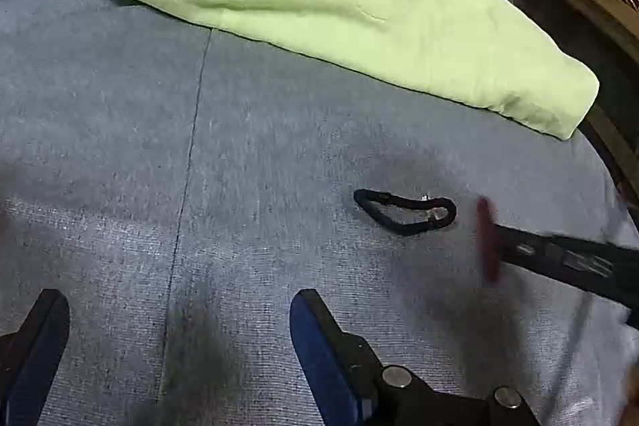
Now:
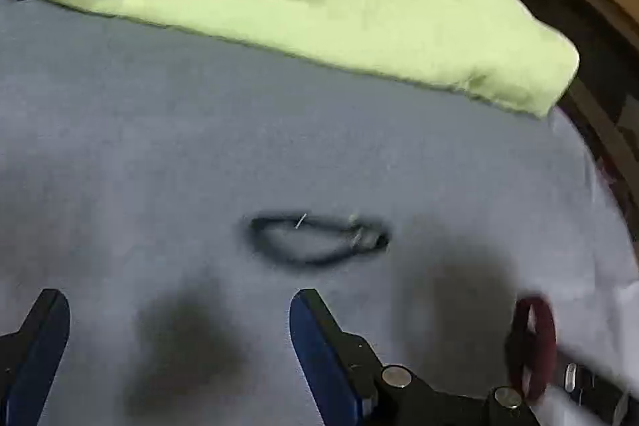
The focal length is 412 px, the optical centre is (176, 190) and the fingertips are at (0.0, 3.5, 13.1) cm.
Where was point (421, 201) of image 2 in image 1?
[466, 205]
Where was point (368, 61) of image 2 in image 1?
[423, 81]
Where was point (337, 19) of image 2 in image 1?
[398, 43]
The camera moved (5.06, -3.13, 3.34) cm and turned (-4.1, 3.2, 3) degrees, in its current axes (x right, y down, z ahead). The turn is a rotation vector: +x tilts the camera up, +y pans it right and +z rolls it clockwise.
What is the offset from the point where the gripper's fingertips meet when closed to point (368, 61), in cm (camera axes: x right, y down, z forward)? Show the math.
Same point in image 1: (423, 81)
Lens distortion: too large to triangulate
Estimated depth ≈ 29.3 cm
Right of the camera ≈ 15.4 cm
Down from the camera ≈ -10.3 cm
Offset = (right, down, depth) − fingertips = (15.4, -10.3, 29.3) − (0.0, 3.5, 13.1) = (15.4, -13.8, 16.2) cm
Between the fingers? no
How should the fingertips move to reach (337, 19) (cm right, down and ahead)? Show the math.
Same point in image 1: (398, 43)
Lens distortion: too large to triangulate
Estimated depth ≈ 28.9 cm
Right of the camera ≈ 12.8 cm
Down from the camera ≈ -13.6 cm
Offset = (right, down, depth) − fingertips = (12.8, -13.6, 28.9) − (0.0, 3.5, 13.1) = (12.8, -17.1, 15.8) cm
Between the fingers? no
